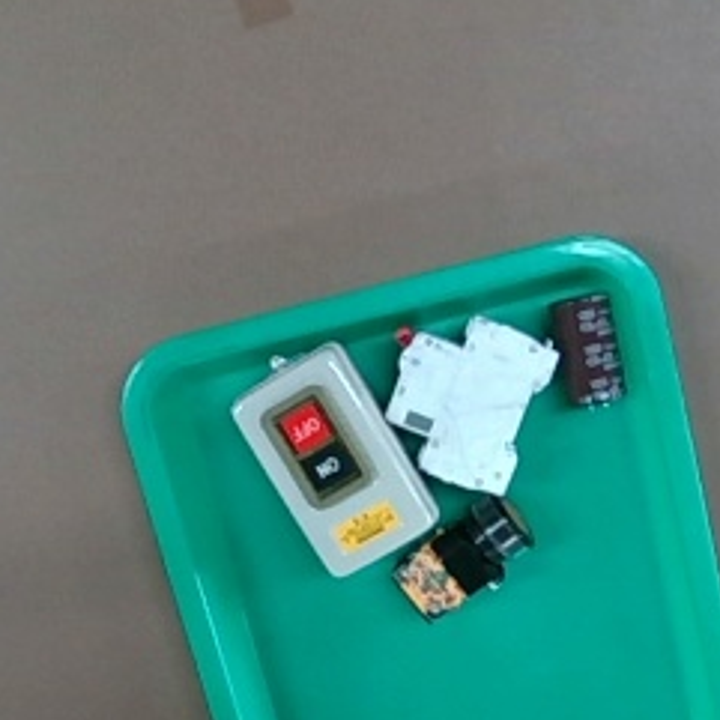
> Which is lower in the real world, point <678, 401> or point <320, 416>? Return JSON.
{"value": "point <678, 401>"}
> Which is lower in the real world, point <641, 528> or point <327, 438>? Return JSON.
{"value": "point <641, 528>"}
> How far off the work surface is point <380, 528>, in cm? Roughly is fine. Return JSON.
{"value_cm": 5}
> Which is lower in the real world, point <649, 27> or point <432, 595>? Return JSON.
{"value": "point <649, 27>"}
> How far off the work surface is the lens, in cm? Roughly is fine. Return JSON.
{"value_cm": 58}
